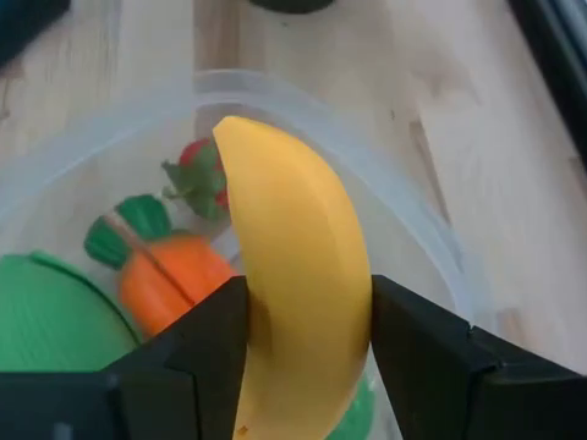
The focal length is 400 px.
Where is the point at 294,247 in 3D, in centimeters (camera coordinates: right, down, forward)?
(0.0, 0.6, 9.0)

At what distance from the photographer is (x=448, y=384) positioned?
2.65 inches

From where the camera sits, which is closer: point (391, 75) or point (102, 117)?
point (102, 117)

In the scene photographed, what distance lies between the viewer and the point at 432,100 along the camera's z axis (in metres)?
0.248

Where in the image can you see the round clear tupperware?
(415, 232)

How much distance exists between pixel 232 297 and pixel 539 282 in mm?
183

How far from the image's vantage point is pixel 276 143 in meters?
0.095

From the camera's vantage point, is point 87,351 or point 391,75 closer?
point 87,351

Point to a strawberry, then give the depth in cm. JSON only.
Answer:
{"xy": [198, 171], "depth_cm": 15.5}

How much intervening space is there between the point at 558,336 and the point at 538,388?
0.182 meters

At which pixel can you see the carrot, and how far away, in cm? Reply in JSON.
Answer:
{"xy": [177, 281], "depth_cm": 13.2}

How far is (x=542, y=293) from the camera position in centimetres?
20.5

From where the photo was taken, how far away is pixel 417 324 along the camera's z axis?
0.255ft

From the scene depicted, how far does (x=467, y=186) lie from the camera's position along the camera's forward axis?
22.5 centimetres

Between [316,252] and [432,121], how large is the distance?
0.182 metres

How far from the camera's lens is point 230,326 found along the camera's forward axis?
0.078 meters

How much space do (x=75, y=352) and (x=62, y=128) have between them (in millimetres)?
133

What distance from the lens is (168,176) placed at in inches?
6.02

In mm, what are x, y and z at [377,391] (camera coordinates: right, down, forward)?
(35, 73, 170)

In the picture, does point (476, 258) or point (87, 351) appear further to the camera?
point (476, 258)
